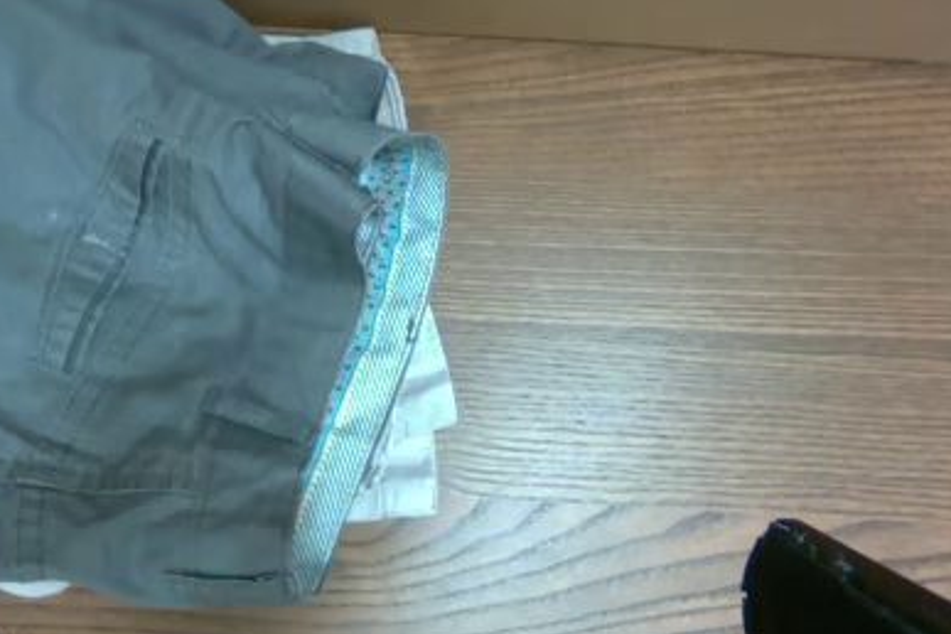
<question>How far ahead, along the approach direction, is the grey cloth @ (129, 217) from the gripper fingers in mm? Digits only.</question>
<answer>260</answer>
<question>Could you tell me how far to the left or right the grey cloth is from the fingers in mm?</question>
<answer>left by 109</answer>
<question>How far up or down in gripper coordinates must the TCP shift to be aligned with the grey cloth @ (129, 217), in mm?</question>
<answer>down by 66</answer>
